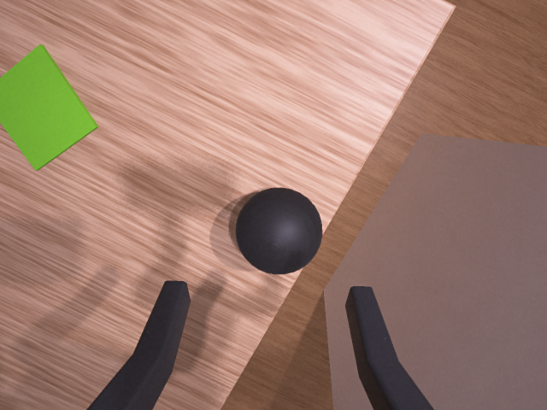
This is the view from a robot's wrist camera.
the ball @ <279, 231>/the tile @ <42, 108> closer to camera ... ball
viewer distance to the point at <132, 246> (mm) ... 273
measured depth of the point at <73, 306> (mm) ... 297
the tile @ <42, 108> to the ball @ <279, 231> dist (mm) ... 216
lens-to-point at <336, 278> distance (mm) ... 1026
